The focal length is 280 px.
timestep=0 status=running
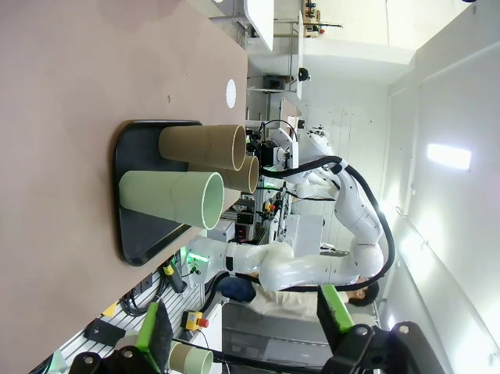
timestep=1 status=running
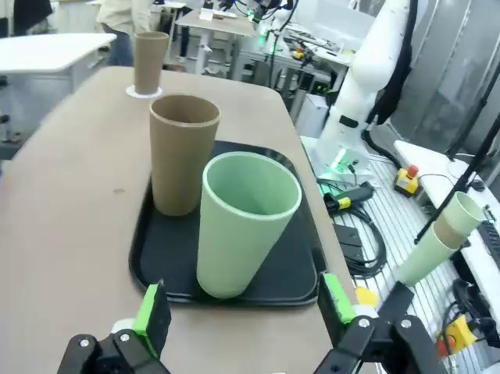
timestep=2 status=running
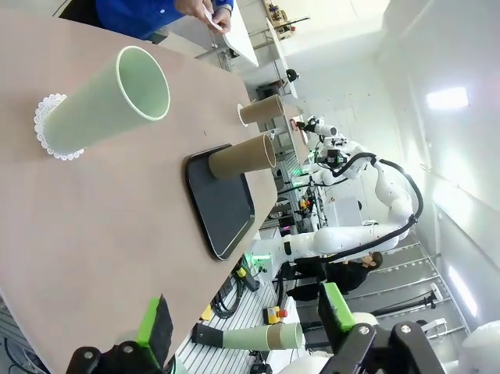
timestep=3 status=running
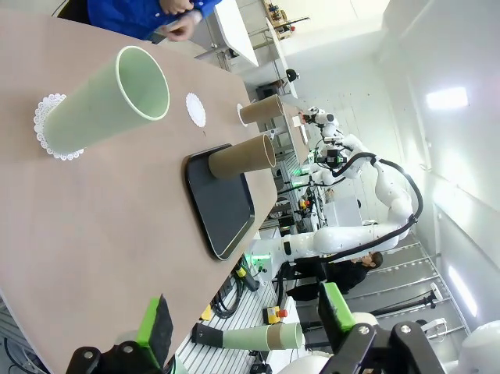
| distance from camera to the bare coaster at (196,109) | 71.8 centimetres. |
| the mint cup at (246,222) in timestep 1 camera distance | 20.9 centimetres. |
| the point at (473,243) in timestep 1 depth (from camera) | 66.2 centimetres. |
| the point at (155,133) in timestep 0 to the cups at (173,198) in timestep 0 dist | 18.8 centimetres. |
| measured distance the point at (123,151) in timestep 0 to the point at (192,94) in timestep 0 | 27.9 centimetres. |
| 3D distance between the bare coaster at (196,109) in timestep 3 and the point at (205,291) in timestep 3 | 45.5 centimetres. |
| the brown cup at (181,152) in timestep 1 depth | 30.6 centimetres. |
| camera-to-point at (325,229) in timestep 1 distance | 44.9 centimetres. |
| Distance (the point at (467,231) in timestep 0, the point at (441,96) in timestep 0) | 173.8 centimetres. |
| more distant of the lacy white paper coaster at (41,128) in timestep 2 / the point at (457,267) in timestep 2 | The point at (457,267) in timestep 2. |
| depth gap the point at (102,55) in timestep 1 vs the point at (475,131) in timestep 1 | 145.4 centimetres. |
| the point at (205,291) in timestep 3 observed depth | 58.1 centimetres. |
